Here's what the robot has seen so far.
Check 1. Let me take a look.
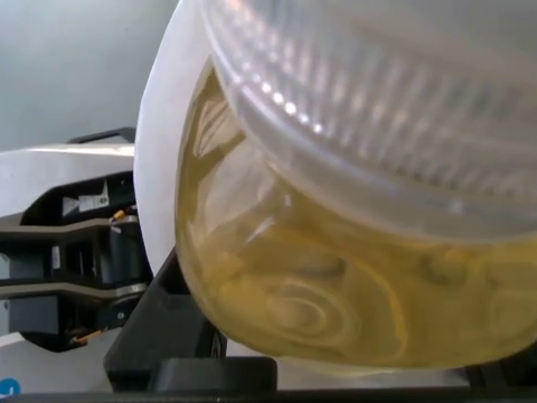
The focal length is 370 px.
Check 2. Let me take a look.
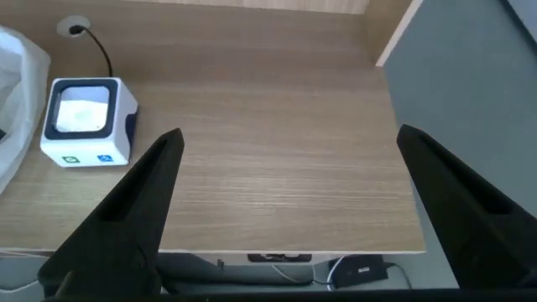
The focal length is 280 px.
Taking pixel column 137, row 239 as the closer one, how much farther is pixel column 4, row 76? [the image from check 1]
39.3 centimetres
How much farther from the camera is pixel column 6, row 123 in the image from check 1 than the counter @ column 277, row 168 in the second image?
60.7 centimetres
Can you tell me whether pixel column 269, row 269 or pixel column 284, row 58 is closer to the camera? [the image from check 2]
pixel column 284, row 58
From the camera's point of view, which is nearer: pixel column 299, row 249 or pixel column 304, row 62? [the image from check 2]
pixel column 299, row 249
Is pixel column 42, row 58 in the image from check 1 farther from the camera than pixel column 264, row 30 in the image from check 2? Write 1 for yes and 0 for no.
1
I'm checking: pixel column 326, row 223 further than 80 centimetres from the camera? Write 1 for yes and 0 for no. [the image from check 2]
0
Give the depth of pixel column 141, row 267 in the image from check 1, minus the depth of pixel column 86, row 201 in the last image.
30.2 centimetres
